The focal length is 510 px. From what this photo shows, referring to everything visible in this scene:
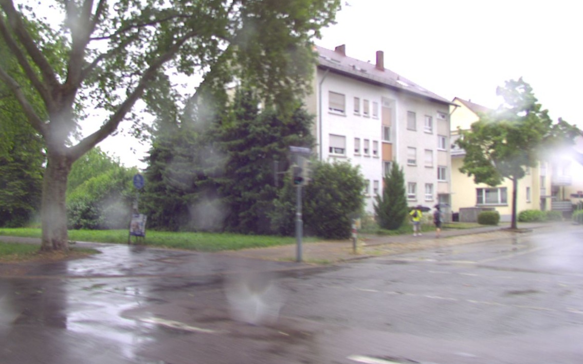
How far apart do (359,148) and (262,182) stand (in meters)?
10.7

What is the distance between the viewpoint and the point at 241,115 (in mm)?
30019

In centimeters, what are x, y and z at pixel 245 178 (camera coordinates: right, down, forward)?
(-276, -24, 3038)

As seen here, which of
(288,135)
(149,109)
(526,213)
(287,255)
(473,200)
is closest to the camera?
(287,255)

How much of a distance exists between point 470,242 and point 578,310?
19.4m

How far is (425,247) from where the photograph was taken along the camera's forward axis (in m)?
23.7

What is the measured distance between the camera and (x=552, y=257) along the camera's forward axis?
18180 mm

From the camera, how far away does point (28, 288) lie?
14453 mm

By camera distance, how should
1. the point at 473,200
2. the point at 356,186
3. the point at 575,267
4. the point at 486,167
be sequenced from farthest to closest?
the point at 473,200, the point at 486,167, the point at 356,186, the point at 575,267

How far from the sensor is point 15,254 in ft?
50.5

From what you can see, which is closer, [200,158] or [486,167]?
[200,158]

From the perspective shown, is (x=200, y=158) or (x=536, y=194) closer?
(x=200, y=158)

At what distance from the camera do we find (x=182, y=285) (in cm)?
1084

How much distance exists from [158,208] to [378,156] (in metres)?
16.5

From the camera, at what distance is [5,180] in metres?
43.4

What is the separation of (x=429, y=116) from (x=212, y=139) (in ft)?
69.2

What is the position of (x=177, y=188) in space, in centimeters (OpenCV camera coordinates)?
(-729, 38, 3200)

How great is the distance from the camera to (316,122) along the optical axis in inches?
1313

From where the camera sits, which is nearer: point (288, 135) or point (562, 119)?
point (288, 135)

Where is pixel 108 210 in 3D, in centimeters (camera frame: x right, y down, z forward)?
(-1400, 206, 3769)

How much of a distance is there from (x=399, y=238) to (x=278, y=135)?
27.4 ft

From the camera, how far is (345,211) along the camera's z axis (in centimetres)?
2486

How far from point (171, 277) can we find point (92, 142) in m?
6.15
